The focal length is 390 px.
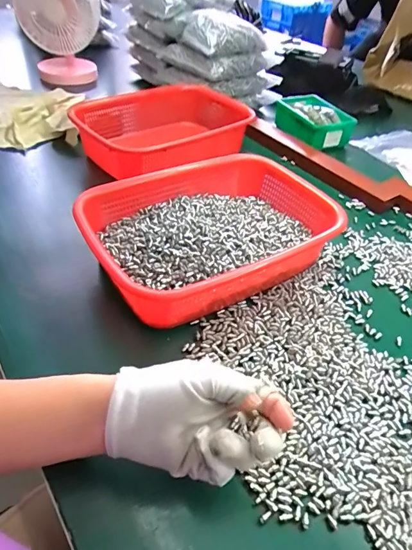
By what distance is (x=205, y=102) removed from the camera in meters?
0.794

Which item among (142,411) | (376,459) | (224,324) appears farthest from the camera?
(224,324)

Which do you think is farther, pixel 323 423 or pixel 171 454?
pixel 323 423

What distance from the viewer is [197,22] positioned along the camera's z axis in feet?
2.500

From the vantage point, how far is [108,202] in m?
0.467

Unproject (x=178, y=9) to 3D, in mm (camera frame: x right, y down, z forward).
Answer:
(-56, -541, 790)

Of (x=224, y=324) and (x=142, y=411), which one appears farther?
(x=224, y=324)

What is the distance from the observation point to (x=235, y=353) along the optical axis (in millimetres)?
386

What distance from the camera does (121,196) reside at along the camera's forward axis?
47.8 cm

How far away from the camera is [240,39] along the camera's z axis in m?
0.761

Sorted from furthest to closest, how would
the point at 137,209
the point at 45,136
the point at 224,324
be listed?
the point at 45,136 → the point at 137,209 → the point at 224,324

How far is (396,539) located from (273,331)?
0.195 m

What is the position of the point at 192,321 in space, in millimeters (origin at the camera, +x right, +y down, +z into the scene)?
(-14, 49, 412)

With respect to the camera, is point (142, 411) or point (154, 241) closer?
point (142, 411)

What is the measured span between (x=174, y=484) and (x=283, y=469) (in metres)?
0.089

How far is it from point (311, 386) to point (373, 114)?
2.566ft

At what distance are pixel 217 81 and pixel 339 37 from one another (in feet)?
4.256

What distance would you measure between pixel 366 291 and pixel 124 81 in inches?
35.28

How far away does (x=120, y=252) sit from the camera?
0.436 meters

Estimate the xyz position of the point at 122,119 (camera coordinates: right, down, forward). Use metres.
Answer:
(-0.156, -0.290, 0.723)

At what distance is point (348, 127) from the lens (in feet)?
2.426

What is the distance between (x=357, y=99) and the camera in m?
0.907

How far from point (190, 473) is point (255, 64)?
80.7 centimetres
